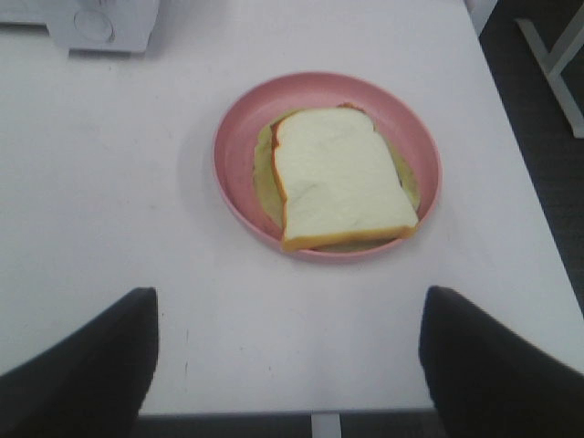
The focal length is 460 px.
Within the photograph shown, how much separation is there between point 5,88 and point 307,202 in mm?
338

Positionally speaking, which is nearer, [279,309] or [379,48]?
[279,309]

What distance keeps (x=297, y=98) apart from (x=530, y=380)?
419 millimetres

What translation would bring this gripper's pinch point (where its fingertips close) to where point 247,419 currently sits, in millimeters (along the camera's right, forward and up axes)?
(-31, 201, -121)

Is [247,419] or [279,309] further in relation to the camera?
[279,309]

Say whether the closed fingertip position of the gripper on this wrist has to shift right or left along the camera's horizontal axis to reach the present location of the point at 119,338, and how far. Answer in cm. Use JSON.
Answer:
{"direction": "left", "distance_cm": 3.5}

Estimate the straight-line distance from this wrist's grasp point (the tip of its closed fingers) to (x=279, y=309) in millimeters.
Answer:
249

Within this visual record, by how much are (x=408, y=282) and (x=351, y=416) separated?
0.117 meters

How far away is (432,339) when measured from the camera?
114mm

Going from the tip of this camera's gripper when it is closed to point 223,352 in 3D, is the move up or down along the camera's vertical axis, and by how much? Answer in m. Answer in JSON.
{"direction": "down", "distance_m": 0.082}

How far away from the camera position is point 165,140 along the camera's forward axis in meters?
0.445

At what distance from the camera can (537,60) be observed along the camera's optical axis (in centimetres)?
169.9

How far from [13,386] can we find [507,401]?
8.2 centimetres

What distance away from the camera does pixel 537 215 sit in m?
0.438

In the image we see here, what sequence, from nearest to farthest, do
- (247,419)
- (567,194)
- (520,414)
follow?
(520,414) < (247,419) < (567,194)

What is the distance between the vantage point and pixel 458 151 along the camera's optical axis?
18.55 inches

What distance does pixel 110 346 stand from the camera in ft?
0.290

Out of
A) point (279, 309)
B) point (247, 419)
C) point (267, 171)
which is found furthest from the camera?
point (267, 171)

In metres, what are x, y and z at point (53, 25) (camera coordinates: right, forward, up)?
(-0.233, 0.451, 0.172)

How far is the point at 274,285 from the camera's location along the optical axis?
37.4cm

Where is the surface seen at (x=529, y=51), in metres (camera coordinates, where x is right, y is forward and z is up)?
(0.896, 1.733, 0.564)

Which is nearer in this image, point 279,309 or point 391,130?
point 279,309

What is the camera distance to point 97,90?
0.471 meters

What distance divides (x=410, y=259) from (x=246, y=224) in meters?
0.146

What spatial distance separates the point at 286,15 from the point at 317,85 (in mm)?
145

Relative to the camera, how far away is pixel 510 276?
39.9 cm

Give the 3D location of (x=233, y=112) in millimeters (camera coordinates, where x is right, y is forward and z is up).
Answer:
(-56, 435, 84)
